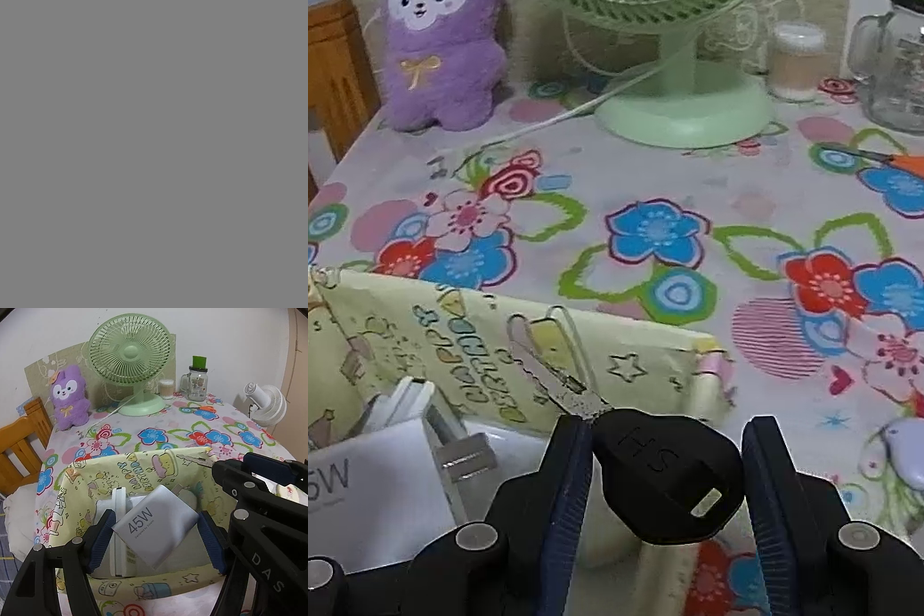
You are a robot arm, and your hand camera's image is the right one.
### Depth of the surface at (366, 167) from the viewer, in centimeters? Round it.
48 cm

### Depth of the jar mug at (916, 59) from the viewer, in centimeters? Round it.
42 cm

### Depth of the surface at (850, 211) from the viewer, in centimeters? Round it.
38 cm

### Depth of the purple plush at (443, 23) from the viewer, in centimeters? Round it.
45 cm

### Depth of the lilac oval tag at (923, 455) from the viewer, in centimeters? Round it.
23 cm

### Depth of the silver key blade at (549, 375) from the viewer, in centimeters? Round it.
22 cm

